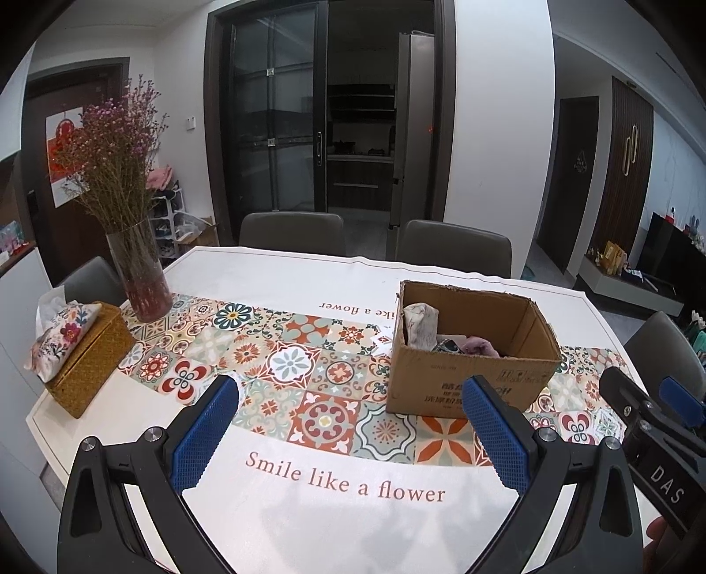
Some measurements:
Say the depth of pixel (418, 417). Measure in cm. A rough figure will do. I'd say 39 centimeters.
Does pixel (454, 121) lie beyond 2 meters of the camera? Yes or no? no
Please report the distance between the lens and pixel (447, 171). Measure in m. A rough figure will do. 1.31 meters, roughly.
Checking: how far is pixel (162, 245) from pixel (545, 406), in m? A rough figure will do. I get 2.40 meters.
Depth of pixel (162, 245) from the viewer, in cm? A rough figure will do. About 176 centimeters from the camera.
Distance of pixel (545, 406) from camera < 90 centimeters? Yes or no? yes
